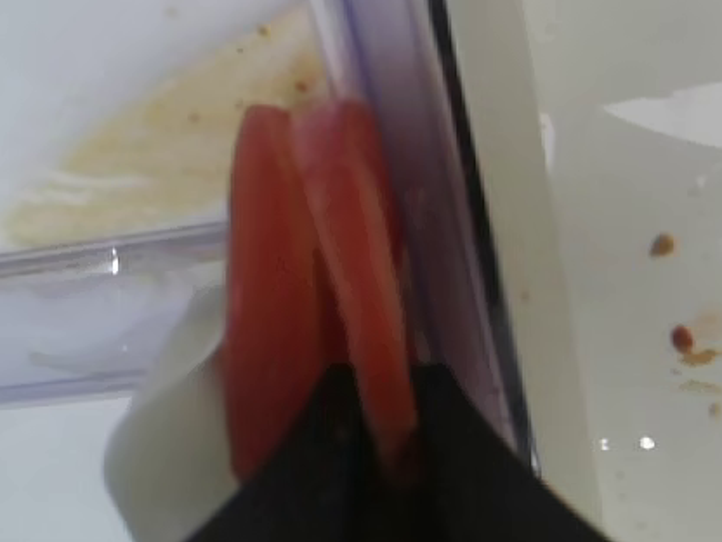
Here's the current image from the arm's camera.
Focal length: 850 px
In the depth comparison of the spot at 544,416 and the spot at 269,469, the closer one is the spot at 269,469.
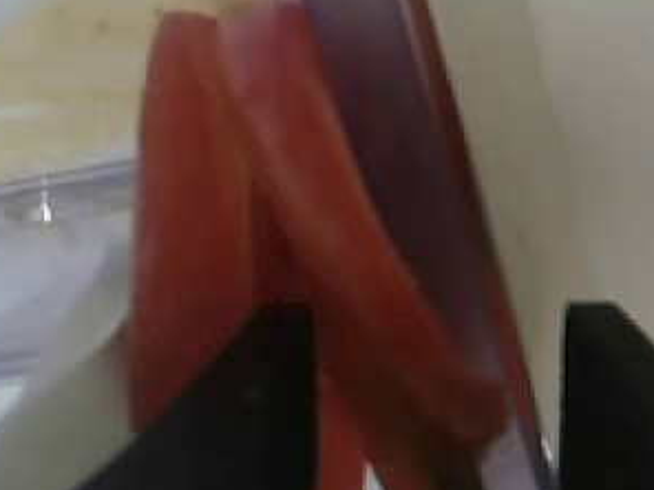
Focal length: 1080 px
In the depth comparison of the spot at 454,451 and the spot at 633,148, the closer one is the spot at 454,451.
